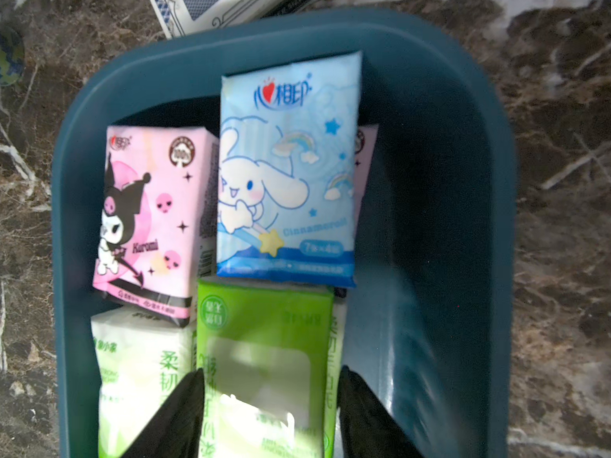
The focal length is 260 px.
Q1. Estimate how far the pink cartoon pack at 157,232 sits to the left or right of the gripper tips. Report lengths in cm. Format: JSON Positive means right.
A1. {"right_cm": -4.5}

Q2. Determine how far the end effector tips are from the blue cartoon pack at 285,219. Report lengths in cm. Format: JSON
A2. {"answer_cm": 5.5}

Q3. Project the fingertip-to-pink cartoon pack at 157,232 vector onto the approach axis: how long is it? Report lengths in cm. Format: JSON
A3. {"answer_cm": 3.3}

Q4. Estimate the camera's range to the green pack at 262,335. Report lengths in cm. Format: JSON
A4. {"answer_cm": 9.6}

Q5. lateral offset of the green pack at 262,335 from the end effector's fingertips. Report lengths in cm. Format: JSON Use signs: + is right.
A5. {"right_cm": -0.3}

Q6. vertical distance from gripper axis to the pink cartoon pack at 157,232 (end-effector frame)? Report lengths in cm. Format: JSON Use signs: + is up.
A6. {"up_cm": 4.0}

